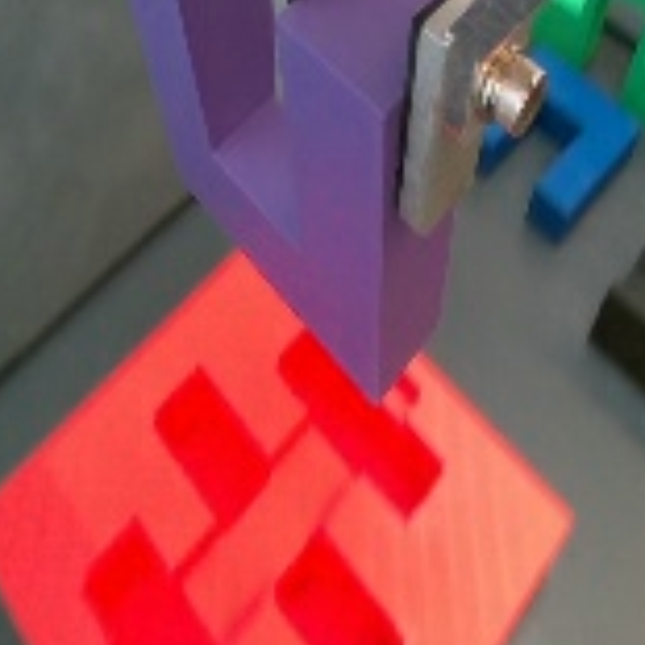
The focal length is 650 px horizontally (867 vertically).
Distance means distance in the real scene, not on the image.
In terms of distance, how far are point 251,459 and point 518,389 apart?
18.6cm

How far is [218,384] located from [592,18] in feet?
1.277

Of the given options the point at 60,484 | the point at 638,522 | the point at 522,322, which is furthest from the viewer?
the point at 522,322

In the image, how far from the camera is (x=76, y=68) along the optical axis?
45.5 centimetres

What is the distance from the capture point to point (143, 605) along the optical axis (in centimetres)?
34.7

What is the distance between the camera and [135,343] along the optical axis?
46.1cm

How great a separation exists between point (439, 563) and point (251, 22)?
23.5cm

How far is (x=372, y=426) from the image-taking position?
15.57 inches

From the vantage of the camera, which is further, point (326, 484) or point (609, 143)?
point (609, 143)

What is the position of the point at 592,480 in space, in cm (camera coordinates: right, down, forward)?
(17.1, 7.5, 41.5)

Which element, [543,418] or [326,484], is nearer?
[326,484]

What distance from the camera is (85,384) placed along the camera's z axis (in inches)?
17.66

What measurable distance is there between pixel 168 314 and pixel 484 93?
384mm

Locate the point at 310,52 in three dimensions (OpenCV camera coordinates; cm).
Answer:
(-0.3, -4.1, 13.1)

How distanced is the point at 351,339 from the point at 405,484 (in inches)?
7.95

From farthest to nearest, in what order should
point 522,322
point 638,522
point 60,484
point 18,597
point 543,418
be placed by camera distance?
point 522,322
point 543,418
point 638,522
point 60,484
point 18,597

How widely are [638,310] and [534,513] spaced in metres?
0.132

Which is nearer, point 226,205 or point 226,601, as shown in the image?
point 226,205

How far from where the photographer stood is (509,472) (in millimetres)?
361

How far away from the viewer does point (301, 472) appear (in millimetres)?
374

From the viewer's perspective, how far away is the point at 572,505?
409mm

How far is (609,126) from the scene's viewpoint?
1.632ft

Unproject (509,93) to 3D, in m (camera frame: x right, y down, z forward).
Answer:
(0.033, -0.030, 0.112)
